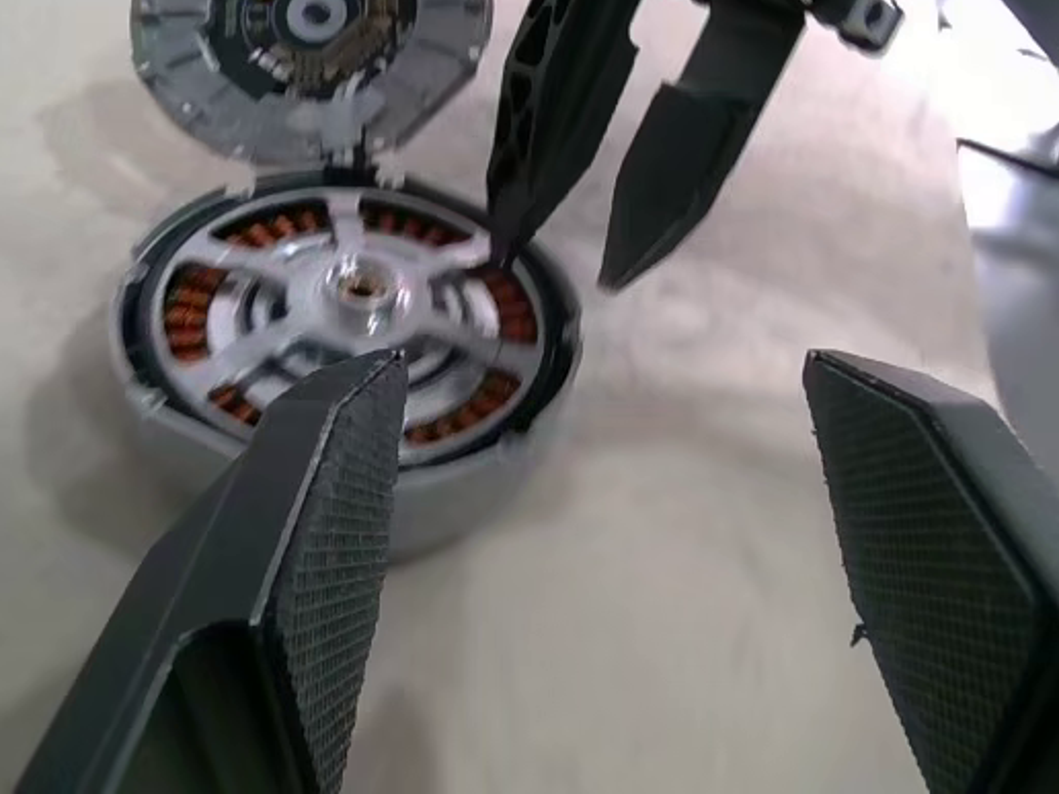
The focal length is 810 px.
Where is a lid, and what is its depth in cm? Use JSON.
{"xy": [310, 15], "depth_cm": 18.1}
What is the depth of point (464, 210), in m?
0.194
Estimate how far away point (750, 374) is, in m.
0.211
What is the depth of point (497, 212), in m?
0.181
